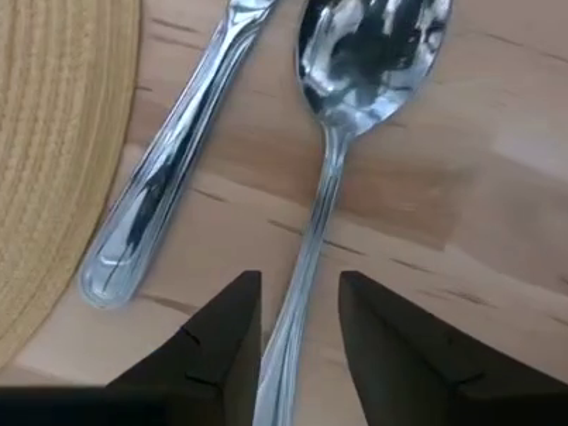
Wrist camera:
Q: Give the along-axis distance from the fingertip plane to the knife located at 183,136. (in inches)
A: approximately 1.7 inches
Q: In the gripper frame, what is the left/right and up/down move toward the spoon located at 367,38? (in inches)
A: right by 0.8 inches, up by 2.2 inches
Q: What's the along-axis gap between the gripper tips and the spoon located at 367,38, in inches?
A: approximately 1.6 inches
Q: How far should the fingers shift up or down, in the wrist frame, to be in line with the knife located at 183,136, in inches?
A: up by 1.1 inches
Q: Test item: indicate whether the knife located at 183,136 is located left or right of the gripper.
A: left
